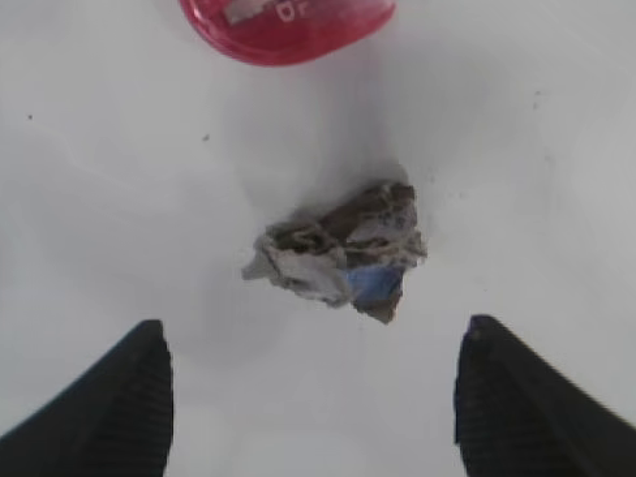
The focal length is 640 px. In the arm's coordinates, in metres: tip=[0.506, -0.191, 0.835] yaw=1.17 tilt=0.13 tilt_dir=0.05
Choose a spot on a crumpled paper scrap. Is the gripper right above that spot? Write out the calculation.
Crumpled paper scrap: pixel (339, 256)
Going straight down, the gripper lands at: (302, 251)
Gap right in the picture ≈ 0.007 m
Gap up in the picture ≈ 0.004 m
Picture right, in the arm's axes = (cos(yaw), sin(yaw)) = (cos(1.17), sin(1.17)) = (0.390, 0.921)
Picture up, in the arm's axes = (-sin(yaw), cos(yaw)) = (-0.921, 0.390)
Move = gap right · picture right + gap up · picture up = 0.007 · (0.390, 0.921) + 0.004 · (-0.921, 0.390) = (-0.001, 0.008) m
New position = tip + move = (0.506, -0.191) + (-0.001, 0.008) = (0.505, -0.183) m
Length of the move = √((-0.001)² + 0.008²) = 0.008 m
Lined up (within 0.02 m)? 0.008 < 0.02, so yes
